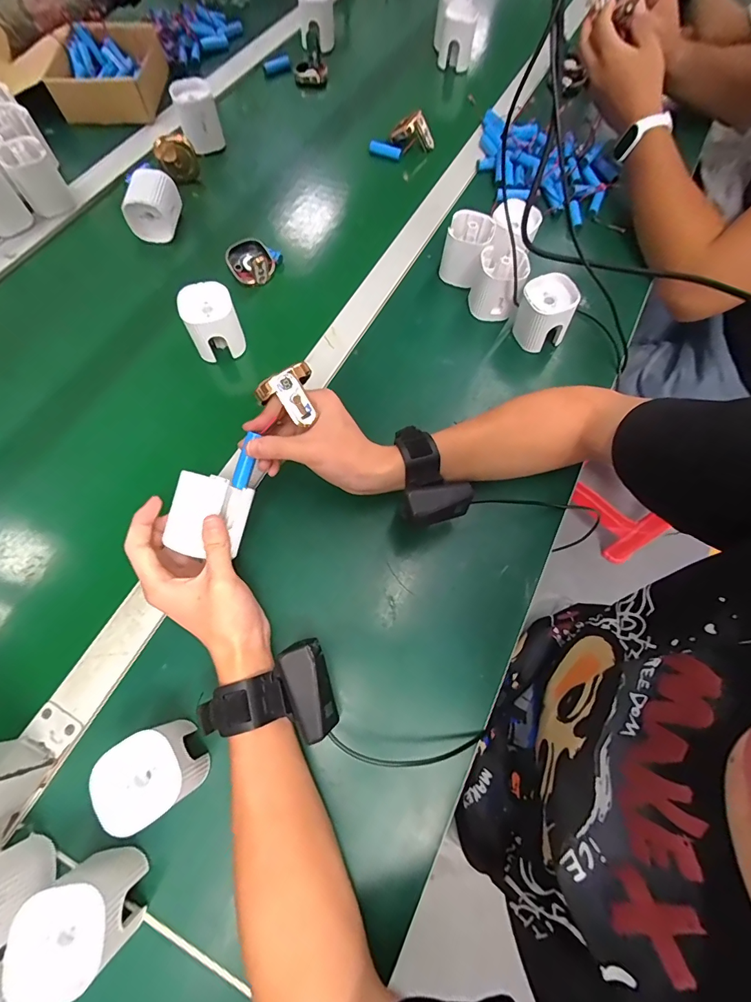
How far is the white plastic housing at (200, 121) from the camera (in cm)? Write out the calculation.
Edges: (185, 78), (211, 154)
True size: about 12.0 cm
Size in pixels = sqrt((211 - 185)^2 + (154 - 78)^2) = 80 px
Focal length: about 410 px
Depth = focal length * true size / size in pixels = 410 * 12.0 / 80 = 61.5 cm
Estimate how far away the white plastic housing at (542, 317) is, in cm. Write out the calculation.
Edges: (561, 273), (526, 351)
True size: about 10.1 cm
Size in pixels = sqrt((561 - 526)^2 + (351 - 273)^2) = 85 px
Depth = focal length * true size / size in pixels = 410 * 10.1 / 85 = 48.7 cm
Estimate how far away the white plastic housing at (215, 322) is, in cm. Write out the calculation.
Edges: (207, 280), (235, 359)
True size: about 9.4 cm
Size in pixels = sqrt((235 - 207)^2 + (359 - 280)^2) = 84 px
Depth = focal length * true size / size in pixels = 410 * 9.4 / 84 = 45.9 cm
